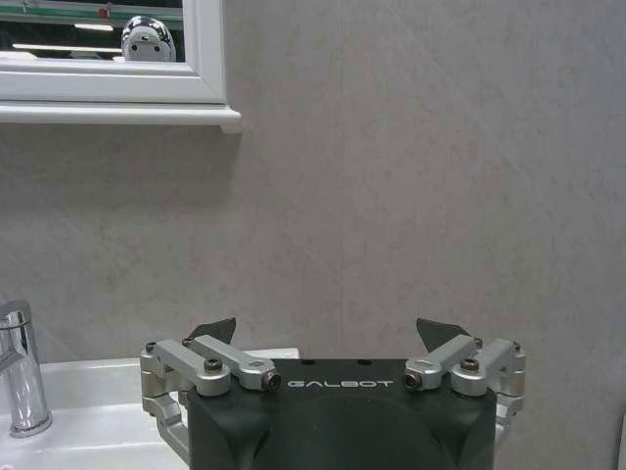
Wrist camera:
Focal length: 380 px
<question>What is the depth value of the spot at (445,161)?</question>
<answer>Close to 657 mm.</answer>
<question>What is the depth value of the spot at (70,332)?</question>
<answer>Close to 606 mm.</answer>
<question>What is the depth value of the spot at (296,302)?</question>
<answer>Close to 654 mm.</answer>
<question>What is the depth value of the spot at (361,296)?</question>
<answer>Close to 670 mm.</answer>
